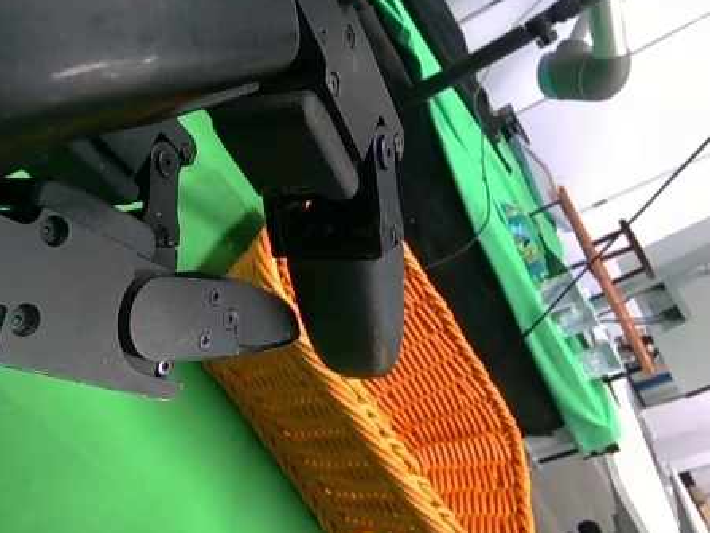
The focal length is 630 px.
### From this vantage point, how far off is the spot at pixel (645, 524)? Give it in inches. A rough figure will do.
48 in.

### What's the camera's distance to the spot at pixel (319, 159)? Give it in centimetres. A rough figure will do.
12 cm.

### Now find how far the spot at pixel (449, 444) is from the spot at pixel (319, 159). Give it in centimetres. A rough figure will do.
42 cm.

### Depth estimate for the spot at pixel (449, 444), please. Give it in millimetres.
502 mm.

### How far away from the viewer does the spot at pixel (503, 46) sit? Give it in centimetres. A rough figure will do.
77 cm.

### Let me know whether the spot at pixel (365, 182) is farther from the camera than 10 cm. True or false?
True.

